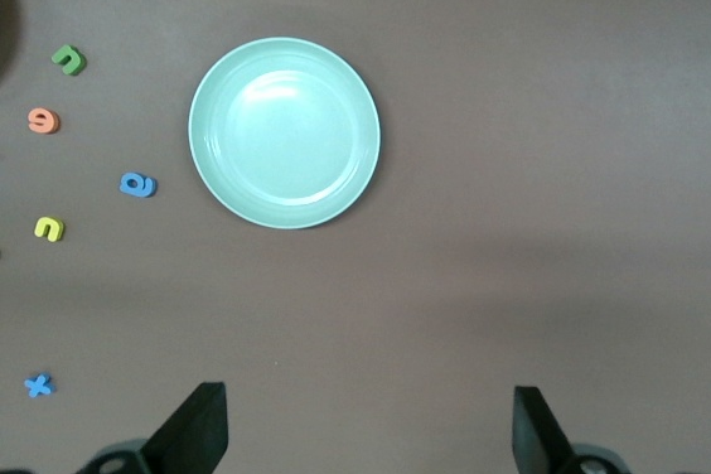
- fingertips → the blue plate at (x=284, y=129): 41.7 cm
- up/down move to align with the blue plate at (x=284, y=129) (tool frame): up 11.4 cm
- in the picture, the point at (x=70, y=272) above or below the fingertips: above
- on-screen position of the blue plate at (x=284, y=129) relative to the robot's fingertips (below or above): above
